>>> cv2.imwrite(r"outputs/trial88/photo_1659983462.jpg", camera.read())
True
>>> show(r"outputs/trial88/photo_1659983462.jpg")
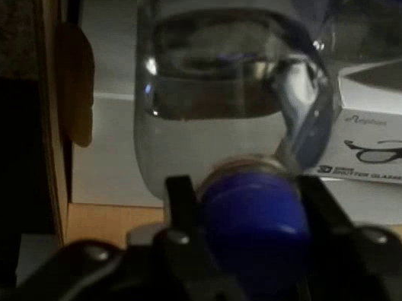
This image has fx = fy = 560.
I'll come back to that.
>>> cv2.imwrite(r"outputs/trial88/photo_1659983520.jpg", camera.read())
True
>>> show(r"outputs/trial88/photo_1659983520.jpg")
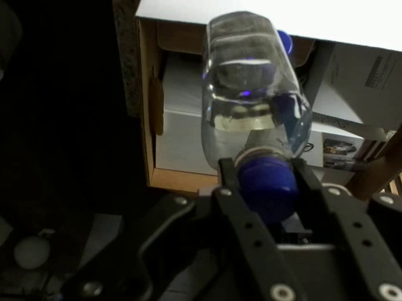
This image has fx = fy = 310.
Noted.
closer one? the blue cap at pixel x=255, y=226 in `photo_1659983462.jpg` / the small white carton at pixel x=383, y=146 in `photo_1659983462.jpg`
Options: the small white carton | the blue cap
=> the blue cap
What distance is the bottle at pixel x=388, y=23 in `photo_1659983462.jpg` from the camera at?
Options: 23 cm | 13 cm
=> 23 cm
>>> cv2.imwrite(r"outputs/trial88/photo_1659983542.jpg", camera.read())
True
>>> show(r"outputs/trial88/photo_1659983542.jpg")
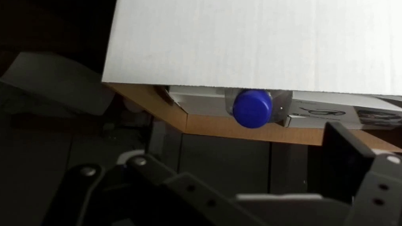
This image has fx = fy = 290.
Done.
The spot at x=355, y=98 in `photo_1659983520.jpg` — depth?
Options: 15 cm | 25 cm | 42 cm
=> 42 cm
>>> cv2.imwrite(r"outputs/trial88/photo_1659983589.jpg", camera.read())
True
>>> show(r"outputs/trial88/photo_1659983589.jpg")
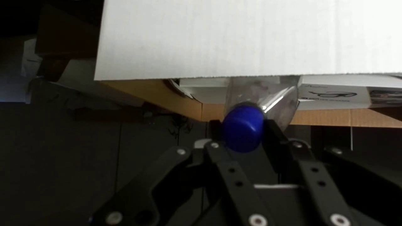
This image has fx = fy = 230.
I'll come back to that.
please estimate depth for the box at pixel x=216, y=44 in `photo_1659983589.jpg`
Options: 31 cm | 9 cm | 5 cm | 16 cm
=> 16 cm
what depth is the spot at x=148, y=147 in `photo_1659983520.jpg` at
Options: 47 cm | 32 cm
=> 47 cm
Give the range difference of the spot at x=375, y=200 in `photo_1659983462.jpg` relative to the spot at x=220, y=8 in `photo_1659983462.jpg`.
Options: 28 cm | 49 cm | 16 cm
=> 28 cm
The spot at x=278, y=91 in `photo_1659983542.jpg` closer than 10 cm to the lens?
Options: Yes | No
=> No
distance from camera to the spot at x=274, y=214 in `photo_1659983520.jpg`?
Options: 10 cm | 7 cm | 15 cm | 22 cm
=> 15 cm
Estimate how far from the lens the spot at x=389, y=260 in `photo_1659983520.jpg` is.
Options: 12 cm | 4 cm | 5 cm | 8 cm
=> 8 cm
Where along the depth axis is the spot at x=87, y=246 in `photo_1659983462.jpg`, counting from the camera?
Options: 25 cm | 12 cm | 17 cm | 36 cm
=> 12 cm
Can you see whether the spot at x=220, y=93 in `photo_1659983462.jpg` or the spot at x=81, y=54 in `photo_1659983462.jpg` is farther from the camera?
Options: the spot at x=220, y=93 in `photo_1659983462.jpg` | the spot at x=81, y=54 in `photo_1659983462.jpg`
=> the spot at x=81, y=54 in `photo_1659983462.jpg`
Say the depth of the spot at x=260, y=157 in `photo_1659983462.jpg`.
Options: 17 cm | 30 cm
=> 17 cm
